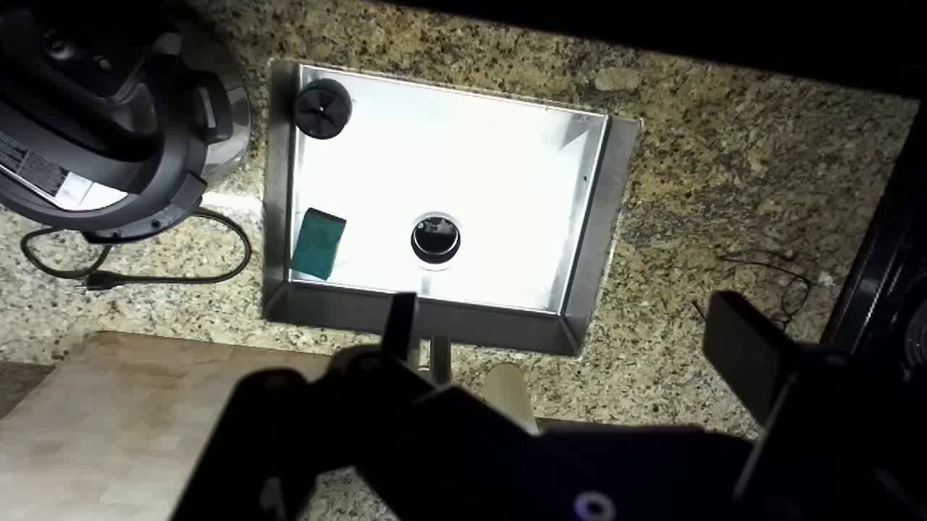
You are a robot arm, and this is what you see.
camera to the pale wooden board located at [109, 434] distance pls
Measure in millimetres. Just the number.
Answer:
659
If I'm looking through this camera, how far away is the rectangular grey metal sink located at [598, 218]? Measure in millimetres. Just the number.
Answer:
879
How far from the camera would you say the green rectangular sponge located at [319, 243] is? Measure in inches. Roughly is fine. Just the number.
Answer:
37
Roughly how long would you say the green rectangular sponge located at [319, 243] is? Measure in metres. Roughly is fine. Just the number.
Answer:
0.12
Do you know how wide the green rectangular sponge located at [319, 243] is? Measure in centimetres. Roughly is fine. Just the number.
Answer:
7
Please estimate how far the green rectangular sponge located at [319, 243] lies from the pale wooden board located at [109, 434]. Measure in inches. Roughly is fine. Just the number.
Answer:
17
